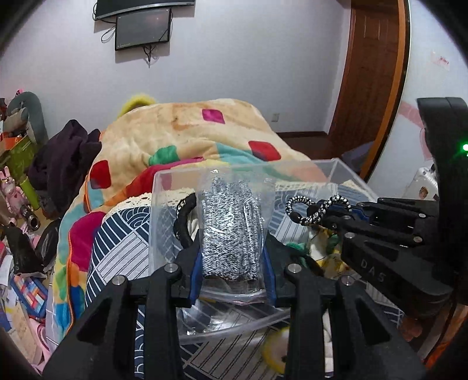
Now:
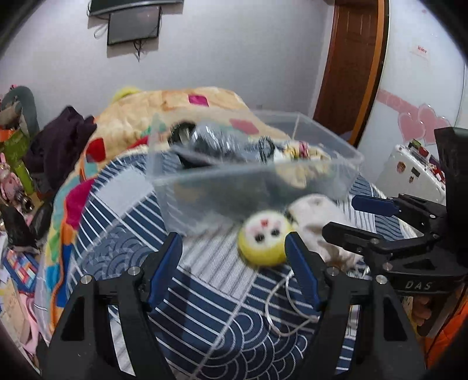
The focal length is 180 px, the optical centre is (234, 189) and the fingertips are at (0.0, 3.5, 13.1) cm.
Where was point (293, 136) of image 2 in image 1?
[329, 177]
